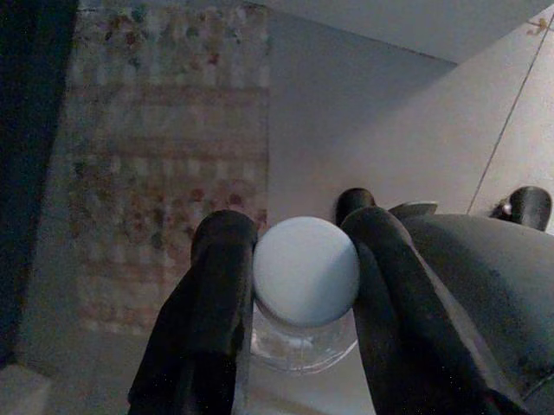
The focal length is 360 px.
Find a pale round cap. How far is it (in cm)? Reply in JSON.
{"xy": [306, 265], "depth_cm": 8.2}
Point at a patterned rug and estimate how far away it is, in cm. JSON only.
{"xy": [164, 129], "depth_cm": 66.1}
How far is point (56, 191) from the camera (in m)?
0.713
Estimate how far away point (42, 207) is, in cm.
72.4
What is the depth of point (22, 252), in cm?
73.1
